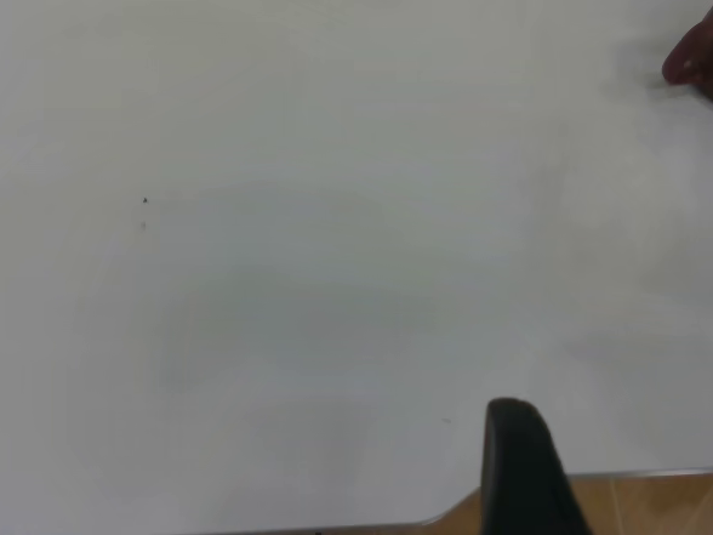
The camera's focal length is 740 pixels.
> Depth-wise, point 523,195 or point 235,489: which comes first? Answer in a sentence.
Between point 523,195 and point 235,489, the lens is nearest to point 235,489.
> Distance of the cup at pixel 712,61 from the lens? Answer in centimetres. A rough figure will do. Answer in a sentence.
The cup at pixel 712,61 has a depth from the camera of 56 centimetres.
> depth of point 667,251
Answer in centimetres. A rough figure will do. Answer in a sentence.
The camera's distance to point 667,251 comes out to 53 centimetres.
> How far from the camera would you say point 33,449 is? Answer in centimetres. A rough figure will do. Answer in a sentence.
The camera's distance to point 33,449 comes out to 46 centimetres.
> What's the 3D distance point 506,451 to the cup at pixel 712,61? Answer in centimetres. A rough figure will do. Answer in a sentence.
A straight line from point 506,451 to the cup at pixel 712,61 would be 55 centimetres long.
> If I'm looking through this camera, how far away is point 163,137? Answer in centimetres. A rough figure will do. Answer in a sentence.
Point 163,137 sits 57 centimetres from the camera.
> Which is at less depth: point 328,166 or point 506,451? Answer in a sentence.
Of the two, point 328,166 and point 506,451, the one nearest the camera is point 506,451.
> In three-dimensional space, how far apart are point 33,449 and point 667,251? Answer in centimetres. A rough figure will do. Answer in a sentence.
The distance separating point 33,449 and point 667,251 is roughly 45 centimetres.
